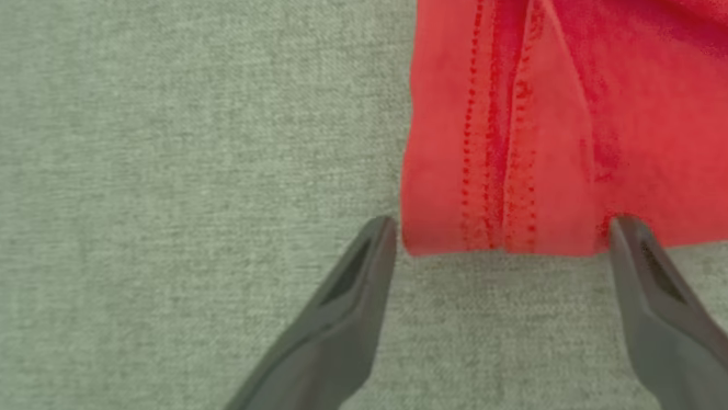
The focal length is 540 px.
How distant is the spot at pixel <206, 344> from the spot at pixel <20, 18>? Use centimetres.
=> approx 10.3 centimetres
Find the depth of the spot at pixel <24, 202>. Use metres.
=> It's roughly 0.150 metres from the lens.
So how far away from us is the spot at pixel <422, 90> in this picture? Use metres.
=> The depth is 0.114 metres.
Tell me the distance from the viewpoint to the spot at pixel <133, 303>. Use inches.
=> Somewhere near 5.4 inches.
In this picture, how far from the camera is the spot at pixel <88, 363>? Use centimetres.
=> Somewhere near 13.9 centimetres.
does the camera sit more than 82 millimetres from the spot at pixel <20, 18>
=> Yep.
